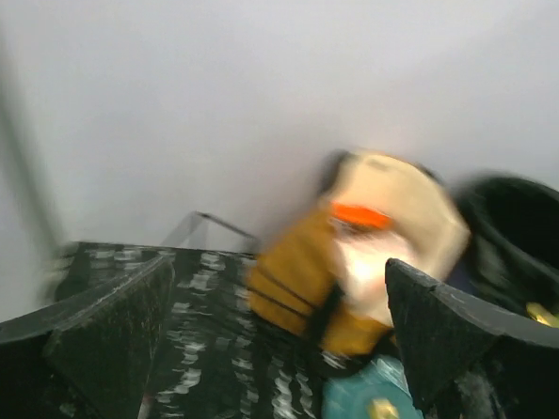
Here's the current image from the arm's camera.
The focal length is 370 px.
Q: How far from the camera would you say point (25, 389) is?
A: 2.5 in
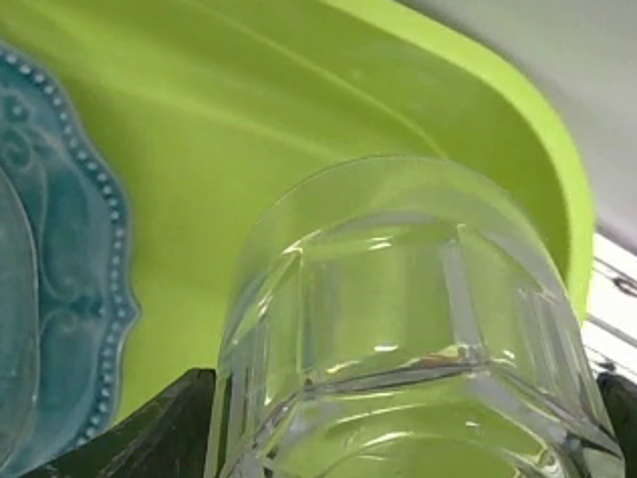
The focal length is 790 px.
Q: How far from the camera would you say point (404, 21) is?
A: 8.5 in
